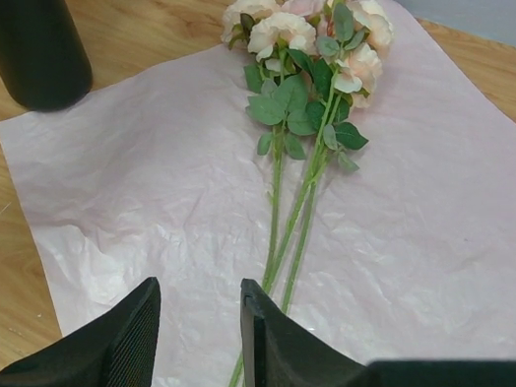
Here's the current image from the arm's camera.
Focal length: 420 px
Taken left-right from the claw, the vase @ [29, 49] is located 181 millimeters left.
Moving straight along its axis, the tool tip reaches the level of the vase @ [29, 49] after 324 millimeters.
